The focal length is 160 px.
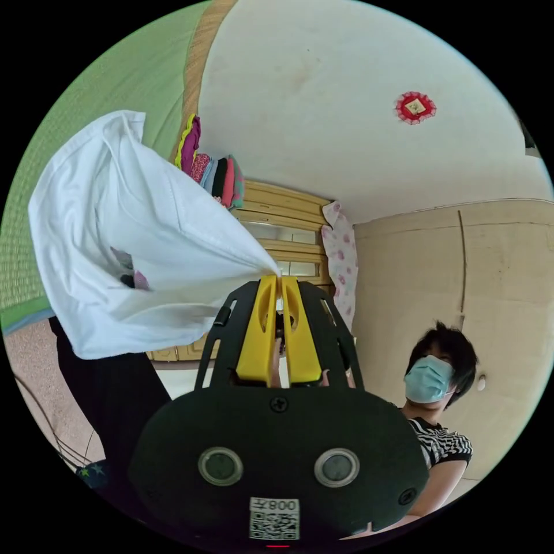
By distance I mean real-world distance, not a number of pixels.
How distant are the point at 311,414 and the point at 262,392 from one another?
19 mm

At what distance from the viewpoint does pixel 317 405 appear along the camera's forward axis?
0.046 m

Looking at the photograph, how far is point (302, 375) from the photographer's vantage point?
0.201ft

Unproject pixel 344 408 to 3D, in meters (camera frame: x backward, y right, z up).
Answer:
(-0.044, 0.023, -0.045)

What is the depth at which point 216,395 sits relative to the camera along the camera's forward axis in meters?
0.048

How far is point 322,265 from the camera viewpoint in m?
1.753

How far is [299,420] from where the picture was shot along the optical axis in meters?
0.042

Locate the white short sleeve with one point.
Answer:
(133, 231)

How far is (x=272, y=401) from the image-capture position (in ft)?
0.158

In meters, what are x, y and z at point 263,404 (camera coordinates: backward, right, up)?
(-0.047, -0.006, -0.043)

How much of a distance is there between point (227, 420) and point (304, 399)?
2.8cm

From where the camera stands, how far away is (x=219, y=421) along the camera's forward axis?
1.59 inches

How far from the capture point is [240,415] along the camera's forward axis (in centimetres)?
4.3
